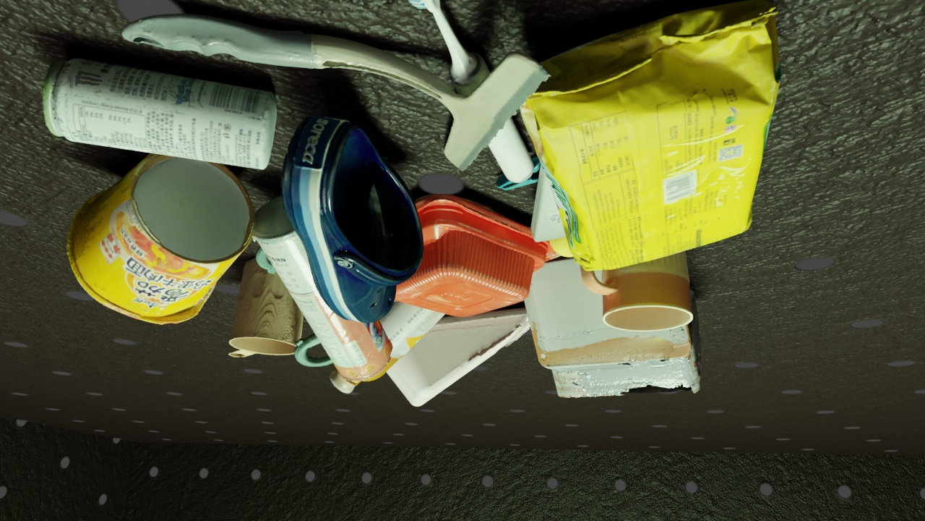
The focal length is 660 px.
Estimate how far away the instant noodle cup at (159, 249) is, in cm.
59.3
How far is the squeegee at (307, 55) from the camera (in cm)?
43.5
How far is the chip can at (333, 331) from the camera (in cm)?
68.6
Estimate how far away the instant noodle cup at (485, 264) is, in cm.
70.0
